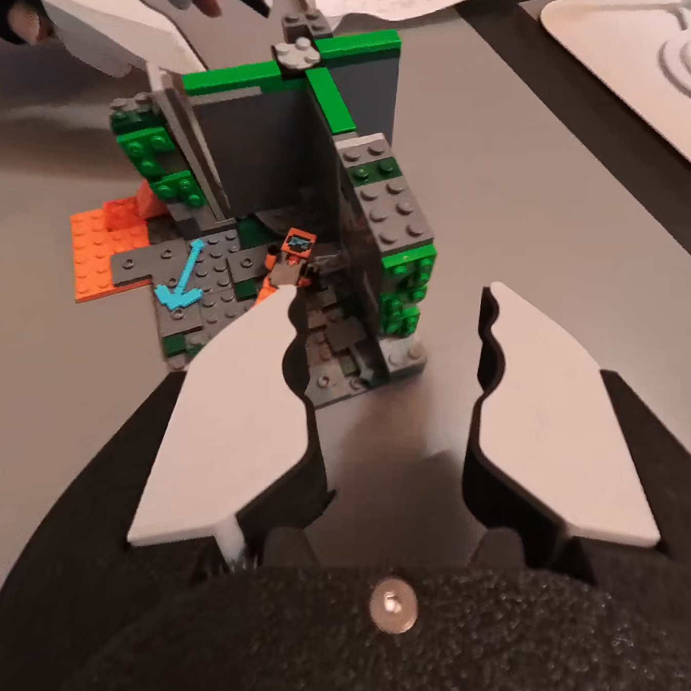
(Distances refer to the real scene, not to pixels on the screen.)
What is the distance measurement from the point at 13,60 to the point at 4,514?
25.9 cm

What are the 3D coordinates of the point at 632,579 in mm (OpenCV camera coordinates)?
(39, 31, 54)

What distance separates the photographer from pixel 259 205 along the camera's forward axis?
193 millimetres

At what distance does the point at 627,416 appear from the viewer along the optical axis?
7.5 cm

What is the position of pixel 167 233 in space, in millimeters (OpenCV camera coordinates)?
(-82, -54, 203)

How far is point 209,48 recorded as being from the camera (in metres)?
0.261

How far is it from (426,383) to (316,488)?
101mm

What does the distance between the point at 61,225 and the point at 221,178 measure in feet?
0.302

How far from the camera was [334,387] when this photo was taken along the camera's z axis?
0.554ft

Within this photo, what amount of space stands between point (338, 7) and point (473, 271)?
0.673 ft

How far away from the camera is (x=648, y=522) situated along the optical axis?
0.195 feet

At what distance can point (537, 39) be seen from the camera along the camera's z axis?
0.848 feet

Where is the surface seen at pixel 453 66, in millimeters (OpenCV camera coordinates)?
(72, -184, 250)

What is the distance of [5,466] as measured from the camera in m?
0.170

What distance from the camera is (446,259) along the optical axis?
195mm

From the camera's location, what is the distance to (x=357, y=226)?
13.2cm
